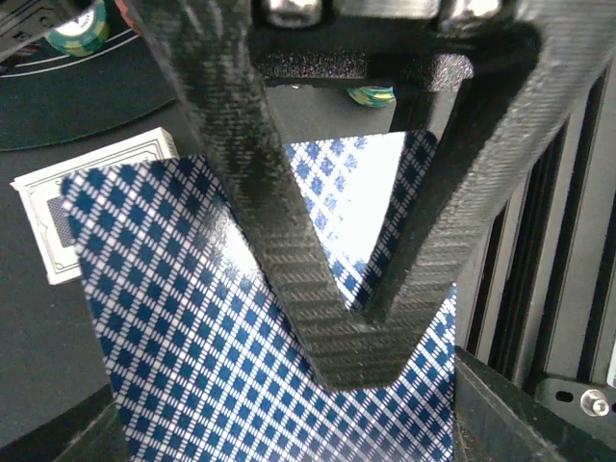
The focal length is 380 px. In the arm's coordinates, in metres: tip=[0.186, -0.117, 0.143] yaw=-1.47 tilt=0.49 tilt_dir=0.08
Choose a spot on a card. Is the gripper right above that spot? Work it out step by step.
Card: pixel (37, 187)
Spot straight below the gripper: (311, 364)
Gap right in the picture ~ -0.155 m
Gap up in the picture ~ 0.064 m
Picture right, in the arm's axes = (cos(yaw), sin(yaw)) = (cos(-1.47), sin(-1.47)) = (0.101, -0.995)
Picture up, in the arm's axes = (-sin(yaw), cos(yaw)) = (0.995, 0.101)
Move = gap right * picture right + gap up * picture up = -0.155 * (0.101, -0.995) + 0.064 * (0.995, 0.101) = (0.048, 0.161) m
Target = tip + move = (0.186, -0.117) + (0.048, 0.161) = (0.234, 0.044) m
Distance to move = sqrt(0.048**2 + 0.161**2) = 0.168 m
Lined up (within 0.02 m)? 0.168 >= 0.02, so no
